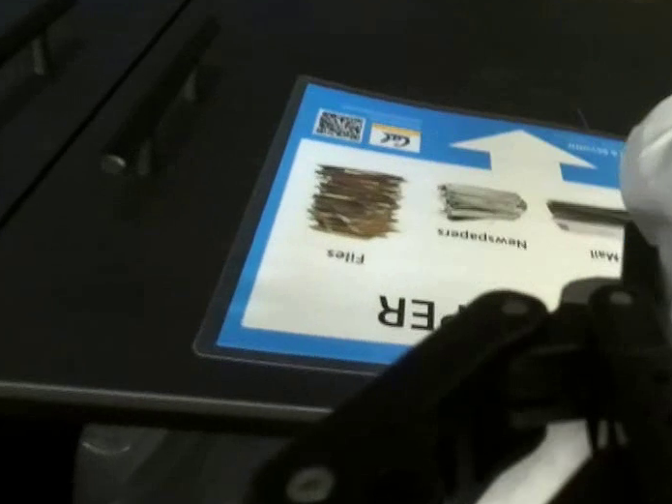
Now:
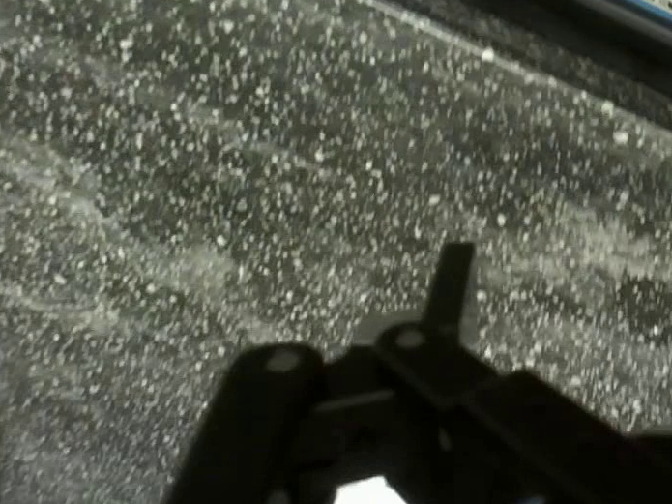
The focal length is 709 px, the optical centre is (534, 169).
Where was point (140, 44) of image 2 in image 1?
out of view
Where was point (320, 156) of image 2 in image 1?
out of view
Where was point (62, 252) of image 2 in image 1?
out of view
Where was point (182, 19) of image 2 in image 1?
out of view
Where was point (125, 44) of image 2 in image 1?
out of view
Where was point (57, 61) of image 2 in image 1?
out of view
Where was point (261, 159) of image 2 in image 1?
out of view
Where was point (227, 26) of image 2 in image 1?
out of view
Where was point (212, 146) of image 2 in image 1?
out of view
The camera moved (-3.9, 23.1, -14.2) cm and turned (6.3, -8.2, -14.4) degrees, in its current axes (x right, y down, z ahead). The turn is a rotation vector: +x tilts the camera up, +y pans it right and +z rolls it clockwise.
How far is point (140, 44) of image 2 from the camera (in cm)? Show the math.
Same point in image 1: out of view, so can't triangulate
Estimated depth ≈ 26.6 cm
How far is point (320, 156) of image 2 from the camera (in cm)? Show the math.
Same point in image 1: out of view, so can't triangulate
Estimated depth ≈ 27.6 cm
